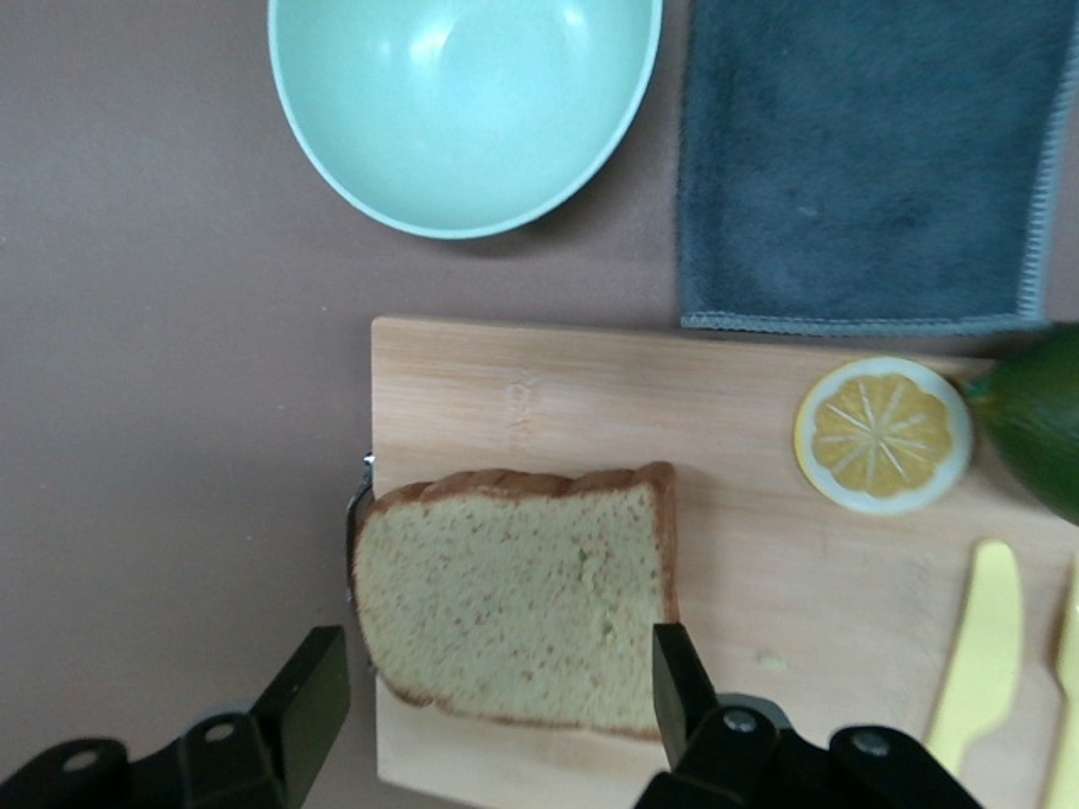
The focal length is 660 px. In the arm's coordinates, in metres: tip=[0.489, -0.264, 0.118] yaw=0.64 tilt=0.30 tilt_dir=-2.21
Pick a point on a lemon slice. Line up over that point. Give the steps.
Lemon slice: pixel (882, 432)
Where the gripper would land: (583, 510)
Offset right in the picture ≈ 0.108 m
Offset up in the picture ≈ 0.034 m
Picture right, in the arm's axes = (cos(yaw), sin(yaw)) = (cos(0.64), sin(0.64)) = (0.802, 0.597)
Picture up, in the arm's axes = (-sin(yaw), cos(yaw)) = (-0.597, 0.802)
Move = offset right × picture right + offset up × picture up = 0.108 × (0.802, 0.597) + 0.034 × (-0.597, 0.802) = (0.066, 0.092) m
Goal = tip + move = (0.489, -0.264) + (0.066, 0.092) = (0.555, -0.172) m
Distance to move = √(0.066² + 0.092²) = 0.113 m
Lined up to begin with (within 0.02 m)? 0.113 ≥ 0.02, so no
